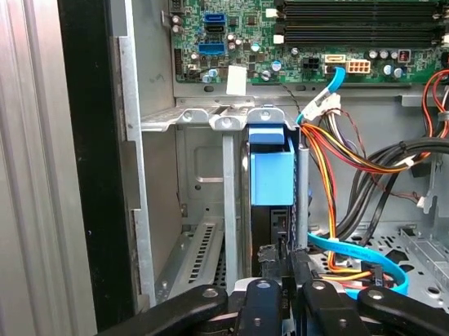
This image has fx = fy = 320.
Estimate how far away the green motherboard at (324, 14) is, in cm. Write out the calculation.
Real size ≈ 23.0 cm
Opposite edges: (171, 14), (444, 14)
Apparent size = 444 − 171 = 273 px
Distance from the camera = focal length × real size ÷ apparent size = 320 × 23.0 ÷ 273 = 27.0 cm
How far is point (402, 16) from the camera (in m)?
0.273
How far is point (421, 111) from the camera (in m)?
0.305
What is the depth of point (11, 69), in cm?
29.8
